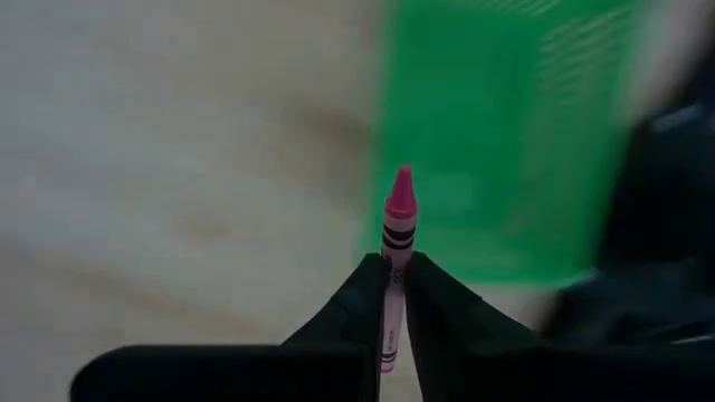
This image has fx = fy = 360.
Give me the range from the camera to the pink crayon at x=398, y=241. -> 9.7 centimetres
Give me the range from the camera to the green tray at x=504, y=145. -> 21.4 centimetres
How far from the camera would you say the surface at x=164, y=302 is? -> 21.6 centimetres
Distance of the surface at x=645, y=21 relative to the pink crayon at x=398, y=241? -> 23.2 centimetres
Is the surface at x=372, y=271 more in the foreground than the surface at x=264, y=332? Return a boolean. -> true
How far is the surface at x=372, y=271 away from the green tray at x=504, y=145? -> 15.9 centimetres
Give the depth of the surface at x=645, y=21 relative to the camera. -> 21.5 centimetres
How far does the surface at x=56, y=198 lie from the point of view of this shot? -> 19.3 centimetres
